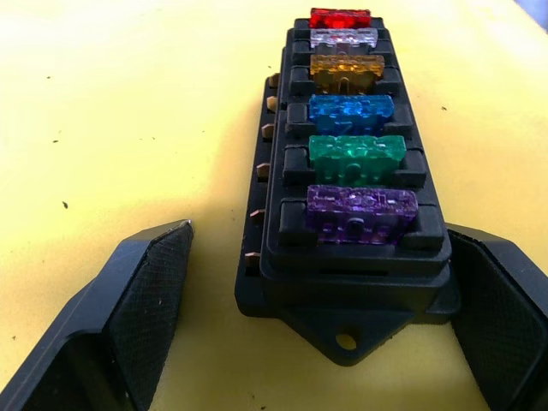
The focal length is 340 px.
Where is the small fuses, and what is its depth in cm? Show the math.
Pixel: (351, 128)
Edge pixels: (308, 115), (392, 115)
Size in the image = 392 − 308 = 84 px
Physical size ≈ 2.4 cm
Depth = focal length × physical size ÷ size in the image = 340 × 2.4 ÷ 84 = 9.7 cm
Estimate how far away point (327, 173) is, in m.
0.085
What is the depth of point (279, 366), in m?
0.085
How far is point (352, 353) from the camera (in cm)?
7.7
